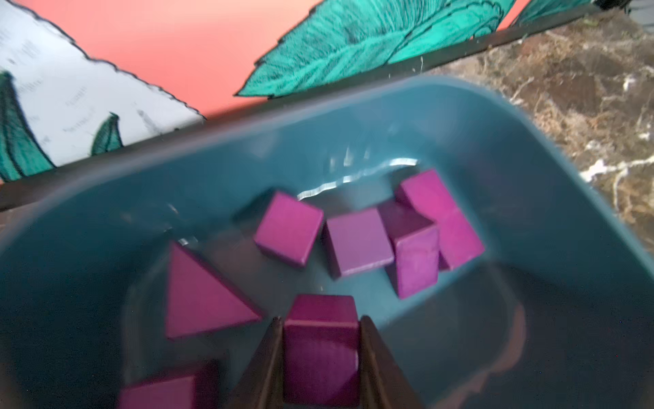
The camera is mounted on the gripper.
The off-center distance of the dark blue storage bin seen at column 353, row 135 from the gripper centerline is 1.9 cm right.
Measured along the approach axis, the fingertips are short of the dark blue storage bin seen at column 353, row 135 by 7.5 cm.
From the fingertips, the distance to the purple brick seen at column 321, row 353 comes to 1.7 cm.
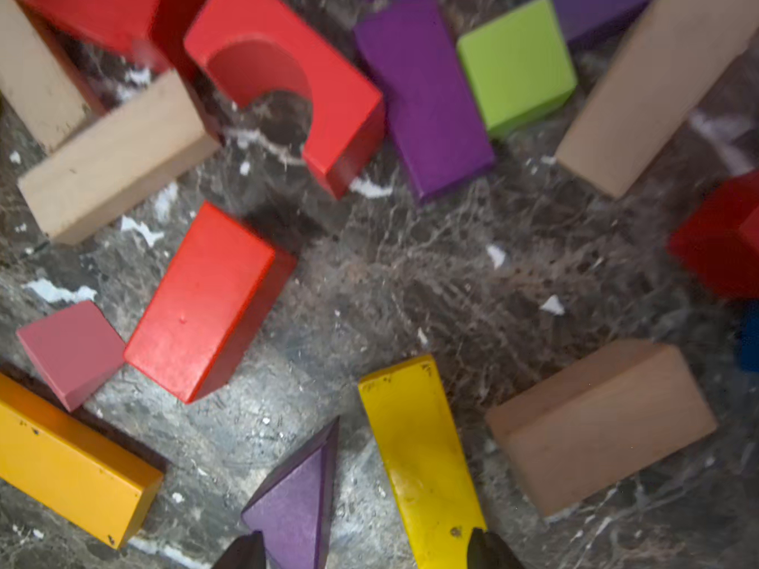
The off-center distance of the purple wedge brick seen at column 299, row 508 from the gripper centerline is 2.2 cm left.
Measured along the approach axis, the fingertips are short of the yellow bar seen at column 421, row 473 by 4.3 cm.
